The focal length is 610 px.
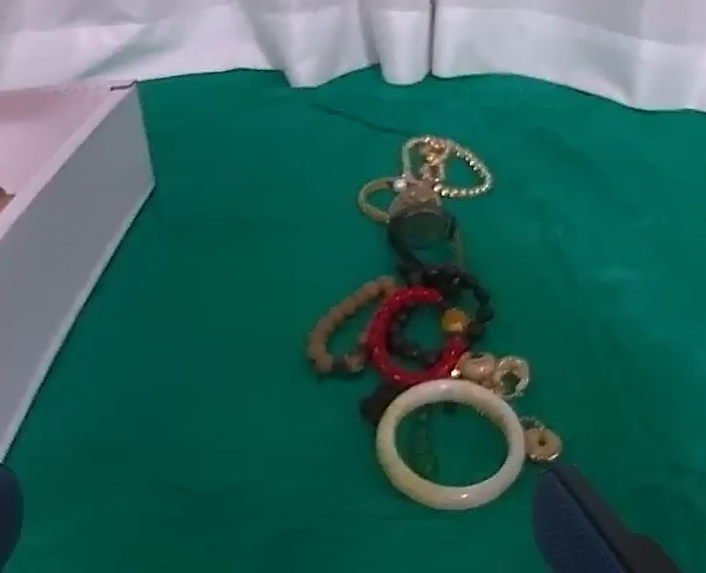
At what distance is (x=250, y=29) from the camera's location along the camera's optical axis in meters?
0.695

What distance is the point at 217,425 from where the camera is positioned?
329mm

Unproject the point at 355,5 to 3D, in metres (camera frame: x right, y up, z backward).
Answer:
(0.010, 0.340, -0.681)

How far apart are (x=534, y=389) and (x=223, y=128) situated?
0.419m

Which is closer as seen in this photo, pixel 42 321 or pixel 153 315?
pixel 42 321

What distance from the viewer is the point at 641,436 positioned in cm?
33.1

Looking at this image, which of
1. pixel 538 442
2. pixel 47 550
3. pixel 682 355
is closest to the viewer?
pixel 47 550

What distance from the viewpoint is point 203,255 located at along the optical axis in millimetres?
445

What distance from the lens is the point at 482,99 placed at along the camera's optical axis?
679 mm

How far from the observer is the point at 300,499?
0.297 metres

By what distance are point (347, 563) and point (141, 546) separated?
102 mm

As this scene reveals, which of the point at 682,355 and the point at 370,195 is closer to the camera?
the point at 682,355

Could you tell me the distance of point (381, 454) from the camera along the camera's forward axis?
1.040ft

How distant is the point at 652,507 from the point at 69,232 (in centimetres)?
39.6

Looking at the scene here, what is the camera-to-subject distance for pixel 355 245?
462mm

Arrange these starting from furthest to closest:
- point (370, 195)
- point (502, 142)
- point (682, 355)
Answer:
1. point (502, 142)
2. point (370, 195)
3. point (682, 355)

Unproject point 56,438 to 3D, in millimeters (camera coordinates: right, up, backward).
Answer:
(-168, -88, -310)

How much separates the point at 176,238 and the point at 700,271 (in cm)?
43.5

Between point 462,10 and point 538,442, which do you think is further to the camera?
point 462,10

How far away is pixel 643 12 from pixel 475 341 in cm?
53.4

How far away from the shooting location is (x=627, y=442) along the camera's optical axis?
0.328 metres

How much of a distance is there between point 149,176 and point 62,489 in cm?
29.4

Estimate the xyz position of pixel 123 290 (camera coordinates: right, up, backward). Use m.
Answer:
(-0.162, -0.003, -0.409)
